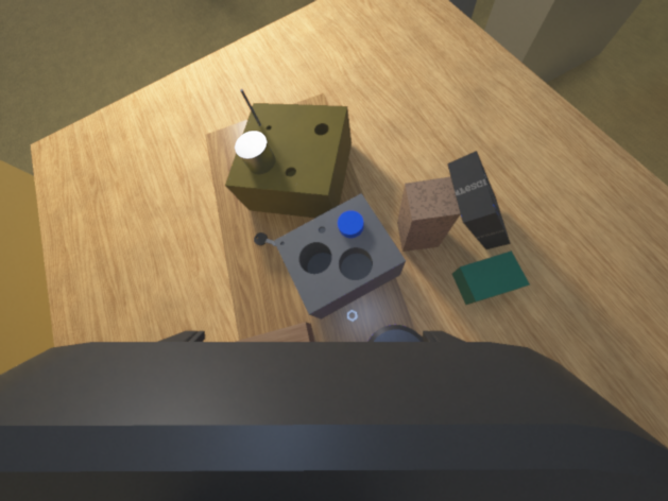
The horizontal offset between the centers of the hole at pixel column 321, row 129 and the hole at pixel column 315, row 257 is 18.2 centimeters.
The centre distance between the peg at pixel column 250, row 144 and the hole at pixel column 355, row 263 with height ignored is 19.1 centimeters.
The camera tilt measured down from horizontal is 69 degrees.
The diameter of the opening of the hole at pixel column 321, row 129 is 2.0 centimeters.
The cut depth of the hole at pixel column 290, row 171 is 0.8 centimeters.
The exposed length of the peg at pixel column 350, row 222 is 1.2 centimeters.
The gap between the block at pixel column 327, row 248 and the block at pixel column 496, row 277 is 6.7 centimeters.
